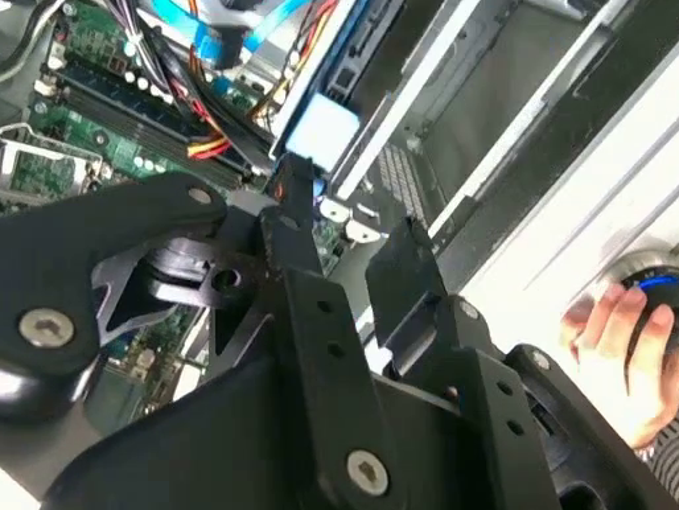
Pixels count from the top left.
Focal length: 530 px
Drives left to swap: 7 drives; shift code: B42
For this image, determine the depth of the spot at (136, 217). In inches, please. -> 3.6 inches
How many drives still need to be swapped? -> 7 drives
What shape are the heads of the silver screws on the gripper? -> The screw heads are round.
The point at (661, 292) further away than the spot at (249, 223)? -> yep
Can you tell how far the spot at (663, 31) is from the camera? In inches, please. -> 7.0 inches
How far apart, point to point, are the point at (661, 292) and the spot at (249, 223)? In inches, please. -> 15.4 inches
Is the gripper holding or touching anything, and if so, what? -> Nothing clearly visible between its jaws
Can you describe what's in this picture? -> A black robotic gripper reaches over the inside of an open computer case with circuit boards and cables, while a person's hand rests on a dark round object at the right.
